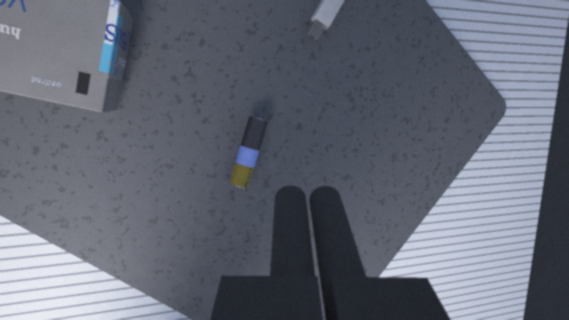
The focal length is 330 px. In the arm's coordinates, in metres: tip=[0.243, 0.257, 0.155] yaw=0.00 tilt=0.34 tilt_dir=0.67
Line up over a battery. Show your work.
Battery: at (248, 152)
Where the gripper would land: (243, 144)
Gap right in the image ≈ 0.004 m
Gap up in the image ≈ -0.007 m
Image right, in the arm's axes = (cos(yaw), sin(yaw)) = (cos(0.00), sin(0.00)) = (1.000, 0.000)
Image up, in the arm's axes = (-sin(yaw), cos(yaw)) = (0.000, 1.000)
Move = gap right × image right + gap up × image up = 0.004 × (1.000, 0.000) + (-0.007) × (0.000, 1.000) = (0.004, -0.007) m
Goal = tip + move = (0.243, 0.257) + (0.004, -0.007) = (0.247, 0.250) m
Length of the move = √(0.004² + (-0.007)²) = 0.008 m
Lined up to begin with (within 0.02 m)? 0.008 < 0.02, so yes
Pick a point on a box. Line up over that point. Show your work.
Box: at (65, 51)
Where the gripper would land: (243, 144)
Gap right in the image ≈ -0.125 m
Gap up in the image ≈ 0.070 m
Image right, in the arm's axes = (cos(yaw), sin(yaw)) = (cos(0.00), sin(0.00)) = (1.000, 0.000)
Image up, in the arm's axes = (-sin(yaw), cos(yaw)) = (0.000, 1.000)
Move = gap right × image right + gap up × image up = -0.125 × (1.000, 0.000) + 0.070 × (0.000, 1.000) = (-0.125, 0.070) m
Goal = tip + move = (0.243, 0.257) + (-0.125, 0.070) = (0.118, 0.327) m
Length of the move = √((-0.125)² + 0.070²) = 0.143 m
Lined up to begin with (within 0.02 m)? 0.143 ≥ 0.02, so no
